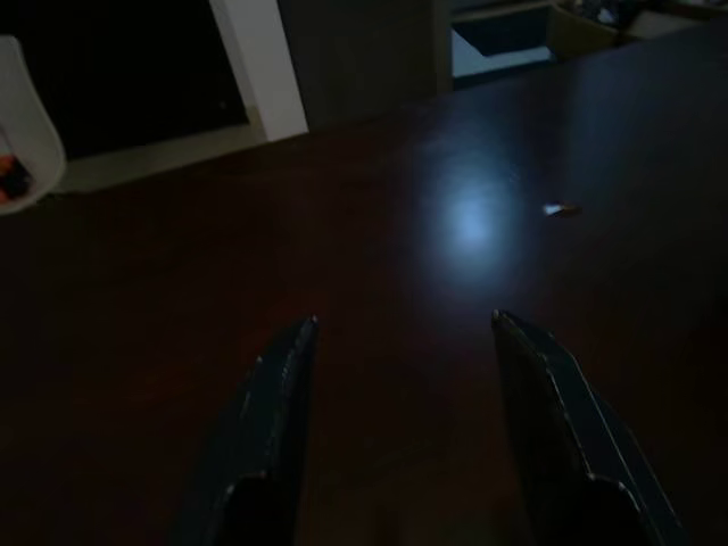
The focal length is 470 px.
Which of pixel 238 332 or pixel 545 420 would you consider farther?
pixel 238 332

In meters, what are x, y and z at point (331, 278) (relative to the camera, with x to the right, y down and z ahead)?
(-0.026, 0.004, 0.333)

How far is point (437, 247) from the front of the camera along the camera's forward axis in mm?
340

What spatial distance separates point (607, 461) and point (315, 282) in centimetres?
27.6

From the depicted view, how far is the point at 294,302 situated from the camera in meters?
0.321

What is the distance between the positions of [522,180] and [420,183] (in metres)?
0.086

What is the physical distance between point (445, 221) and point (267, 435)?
30.8cm

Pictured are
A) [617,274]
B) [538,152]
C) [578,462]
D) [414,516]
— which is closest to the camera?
[578,462]

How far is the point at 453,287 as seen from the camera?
30.8cm

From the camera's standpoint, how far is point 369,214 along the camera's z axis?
38.4 cm

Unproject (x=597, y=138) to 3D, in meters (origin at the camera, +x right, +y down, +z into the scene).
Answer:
(0.208, -0.122, 0.416)

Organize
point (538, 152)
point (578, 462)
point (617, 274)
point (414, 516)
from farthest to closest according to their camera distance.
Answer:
point (538, 152), point (617, 274), point (414, 516), point (578, 462)

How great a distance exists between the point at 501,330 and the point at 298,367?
0.155ft

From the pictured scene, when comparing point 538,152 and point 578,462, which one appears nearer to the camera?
point 578,462

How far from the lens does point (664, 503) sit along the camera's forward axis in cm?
6.4

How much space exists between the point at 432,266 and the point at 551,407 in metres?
0.251

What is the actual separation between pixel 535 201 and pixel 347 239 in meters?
0.150

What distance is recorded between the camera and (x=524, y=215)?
35.2 cm

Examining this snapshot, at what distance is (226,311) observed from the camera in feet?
1.064

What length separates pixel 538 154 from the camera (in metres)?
0.413

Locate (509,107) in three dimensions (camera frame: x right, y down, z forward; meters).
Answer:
(0.149, -0.174, 0.486)

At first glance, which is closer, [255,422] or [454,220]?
[255,422]

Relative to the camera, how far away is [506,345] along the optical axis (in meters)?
0.101
